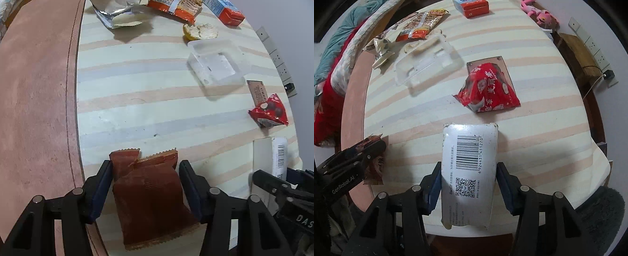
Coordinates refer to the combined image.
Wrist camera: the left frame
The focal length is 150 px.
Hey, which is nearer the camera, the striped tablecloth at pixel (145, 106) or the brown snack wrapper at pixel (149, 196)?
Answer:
The brown snack wrapper.
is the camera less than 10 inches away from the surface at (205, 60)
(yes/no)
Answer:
yes
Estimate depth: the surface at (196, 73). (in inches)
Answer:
It's roughly 6.3 inches from the lens.
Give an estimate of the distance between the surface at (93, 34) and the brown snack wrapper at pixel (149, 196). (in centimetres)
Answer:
I'd say 18.9 centimetres.
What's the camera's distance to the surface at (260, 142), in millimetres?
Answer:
I'd say 149 millimetres.
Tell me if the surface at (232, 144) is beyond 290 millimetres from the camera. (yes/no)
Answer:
no
